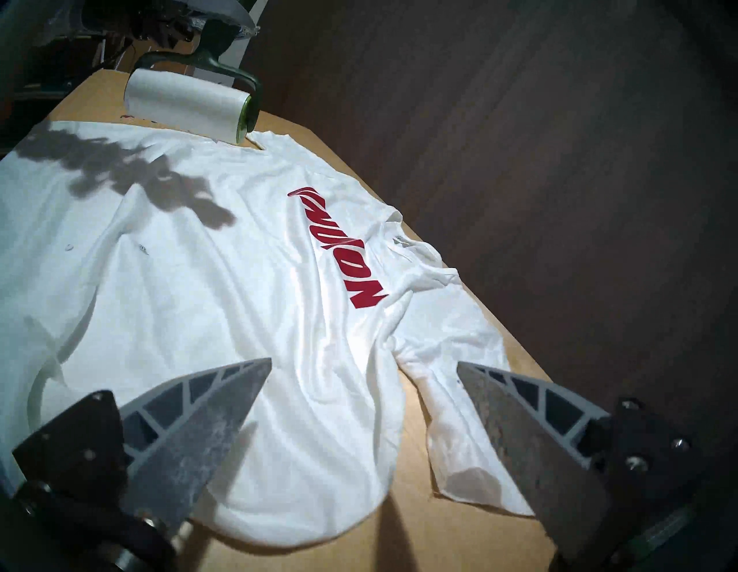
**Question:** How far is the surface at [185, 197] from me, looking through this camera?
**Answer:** About 26.1 centimetres.

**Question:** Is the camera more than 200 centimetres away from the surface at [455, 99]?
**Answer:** No.

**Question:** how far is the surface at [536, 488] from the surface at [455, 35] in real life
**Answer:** I'd say 156.9 centimetres.

